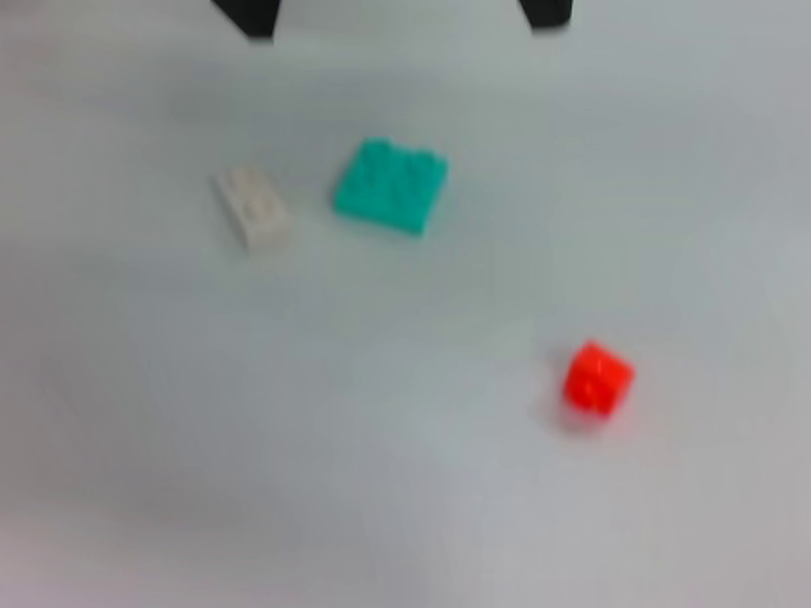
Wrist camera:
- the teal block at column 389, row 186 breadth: 3.3 cm.
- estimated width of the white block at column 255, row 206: 1.9 cm.
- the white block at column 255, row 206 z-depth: 33.9 cm.
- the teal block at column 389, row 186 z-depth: 34.7 cm.
